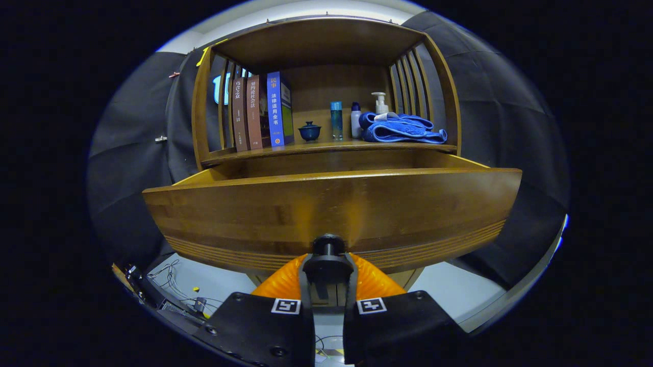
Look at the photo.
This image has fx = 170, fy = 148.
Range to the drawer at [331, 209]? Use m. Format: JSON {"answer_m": 0.132}
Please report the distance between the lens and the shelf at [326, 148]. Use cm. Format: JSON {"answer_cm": 27.5}
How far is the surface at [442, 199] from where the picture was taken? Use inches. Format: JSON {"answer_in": 5.1}
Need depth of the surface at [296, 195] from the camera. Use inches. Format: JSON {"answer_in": 5.0}
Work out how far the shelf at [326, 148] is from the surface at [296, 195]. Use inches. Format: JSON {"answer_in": 6.8}
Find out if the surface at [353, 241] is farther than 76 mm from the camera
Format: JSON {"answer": true}
